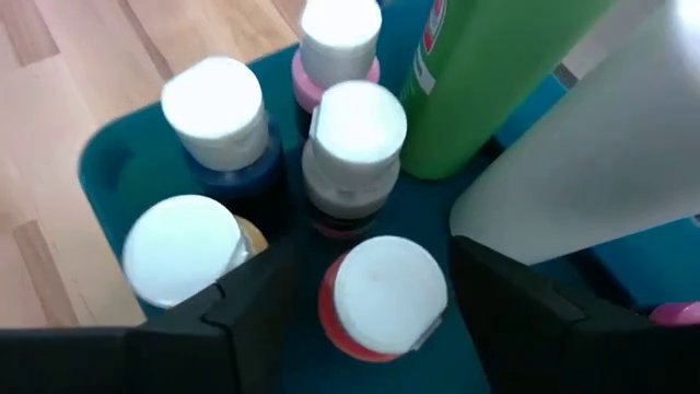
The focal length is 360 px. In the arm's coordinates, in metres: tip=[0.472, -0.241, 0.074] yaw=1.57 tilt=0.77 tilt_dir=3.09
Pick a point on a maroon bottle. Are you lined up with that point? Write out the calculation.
Maroon bottle: at (352, 137)
Spot straight below the gripper: (382, 254)
Offset right in the picture ~ -0.011 m
Offset up in the picture ~ 0.025 m
Picture right, in the arm's axes = (cos(yaw), sin(yaw)) = (cos(1.57), sin(1.57)) = (0.001, 1.000)
Picture up, in the arm's axes = (-sin(yaw), cos(yaw)) = (-1.000, 0.001)
Move = offset right * picture right + offset up * picture up = -0.011 * (0.001, 1.000) + 0.025 * (-1.000, 0.001) = (-0.025, -0.011) m
New position = tip + move = (0.472, -0.241) + (-0.025, -0.011) = (0.447, -0.252) m
Length of the move = sqrt((-0.025)**2 + (-0.011)**2) = 0.027 m
Lined up (within 0.02 m)? 0.027 >= 0.02, so no
